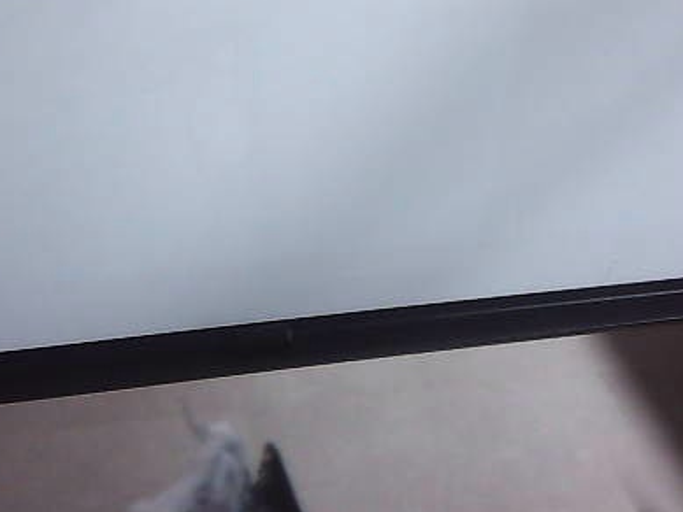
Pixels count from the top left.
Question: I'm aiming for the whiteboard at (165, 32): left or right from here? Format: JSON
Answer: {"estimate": "left"}

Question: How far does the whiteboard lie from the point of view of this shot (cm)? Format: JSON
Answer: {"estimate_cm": 37.9}

